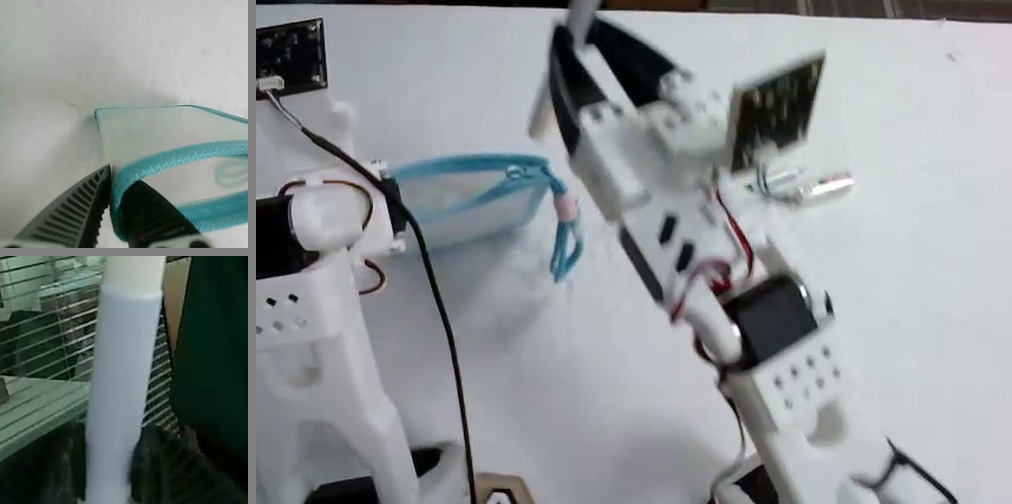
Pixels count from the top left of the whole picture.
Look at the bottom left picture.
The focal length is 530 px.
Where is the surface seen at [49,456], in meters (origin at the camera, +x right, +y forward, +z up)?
(-0.017, 0.119, -0.017)

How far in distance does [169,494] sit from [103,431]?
1.09 inches

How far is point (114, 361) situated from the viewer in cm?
12.0

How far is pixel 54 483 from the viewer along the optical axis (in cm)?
11.1

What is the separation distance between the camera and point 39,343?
1.064 meters

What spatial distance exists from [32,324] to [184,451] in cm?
95.5

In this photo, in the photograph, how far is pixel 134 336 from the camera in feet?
0.387

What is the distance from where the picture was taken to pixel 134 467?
0.424ft

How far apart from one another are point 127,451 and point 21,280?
36.74 inches

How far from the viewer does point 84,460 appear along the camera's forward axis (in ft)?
0.432

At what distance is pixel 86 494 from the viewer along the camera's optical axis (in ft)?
0.444

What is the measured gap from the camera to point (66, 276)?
1101mm

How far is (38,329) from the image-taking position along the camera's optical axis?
3.470 ft

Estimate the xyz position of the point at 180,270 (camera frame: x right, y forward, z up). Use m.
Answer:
(0.139, 1.289, 0.269)

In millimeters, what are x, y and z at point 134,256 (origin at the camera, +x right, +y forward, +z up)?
(2, 111, 26)

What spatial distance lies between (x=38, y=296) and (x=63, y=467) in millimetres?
963
